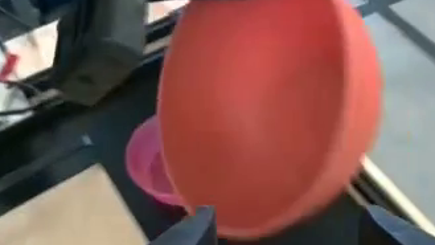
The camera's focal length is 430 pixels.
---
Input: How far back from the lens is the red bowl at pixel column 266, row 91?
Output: around 28.7 cm
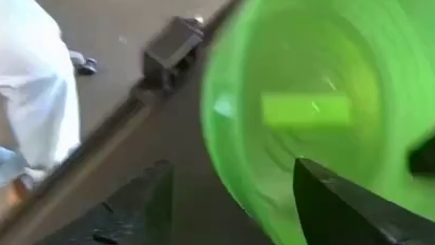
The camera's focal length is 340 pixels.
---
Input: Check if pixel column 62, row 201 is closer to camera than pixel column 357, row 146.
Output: no
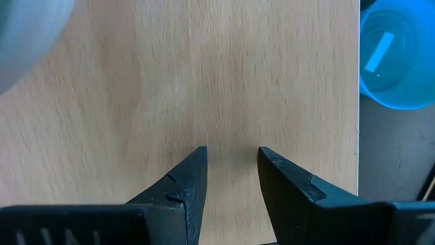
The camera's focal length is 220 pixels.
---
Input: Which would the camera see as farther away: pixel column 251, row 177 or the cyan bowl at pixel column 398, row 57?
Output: the cyan bowl at pixel column 398, row 57
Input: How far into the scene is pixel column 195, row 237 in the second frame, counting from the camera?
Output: around 28.1 cm
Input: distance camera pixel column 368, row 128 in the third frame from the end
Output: around 19.9 cm
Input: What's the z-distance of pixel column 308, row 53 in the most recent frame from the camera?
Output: around 11.1 cm
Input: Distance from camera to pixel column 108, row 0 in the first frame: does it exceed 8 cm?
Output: yes
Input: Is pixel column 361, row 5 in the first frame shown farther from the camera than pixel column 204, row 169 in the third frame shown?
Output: yes
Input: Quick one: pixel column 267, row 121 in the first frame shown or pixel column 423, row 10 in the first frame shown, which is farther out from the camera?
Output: pixel column 423, row 10 in the first frame shown
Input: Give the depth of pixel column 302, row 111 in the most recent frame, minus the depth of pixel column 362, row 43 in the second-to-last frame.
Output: -5.8 cm
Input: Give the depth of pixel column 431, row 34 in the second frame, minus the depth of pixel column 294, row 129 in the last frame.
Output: 5.5 cm
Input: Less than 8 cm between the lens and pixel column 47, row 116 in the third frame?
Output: no
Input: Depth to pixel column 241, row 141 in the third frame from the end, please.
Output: around 28.9 cm
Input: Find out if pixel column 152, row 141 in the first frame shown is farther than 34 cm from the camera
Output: yes
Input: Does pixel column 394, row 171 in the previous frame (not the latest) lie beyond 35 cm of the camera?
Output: no
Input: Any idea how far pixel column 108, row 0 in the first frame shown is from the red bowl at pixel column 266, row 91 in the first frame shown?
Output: around 13.7 cm
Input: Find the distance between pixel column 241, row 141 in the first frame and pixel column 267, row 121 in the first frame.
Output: around 2.2 cm
